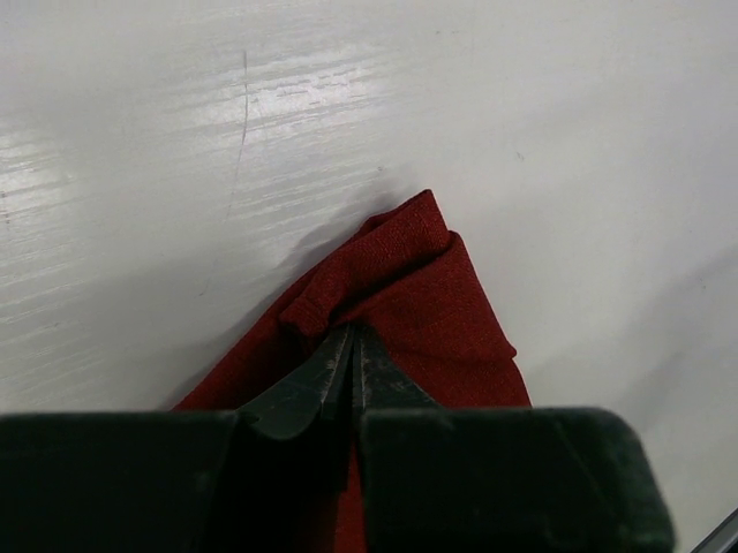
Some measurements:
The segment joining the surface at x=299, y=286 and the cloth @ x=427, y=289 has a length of 4 cm.
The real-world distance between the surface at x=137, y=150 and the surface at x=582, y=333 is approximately 21 cm.
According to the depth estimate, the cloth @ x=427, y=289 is 16 cm from the camera.
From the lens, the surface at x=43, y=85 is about 10 cm away.
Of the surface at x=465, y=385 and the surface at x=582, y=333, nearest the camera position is the surface at x=465, y=385.
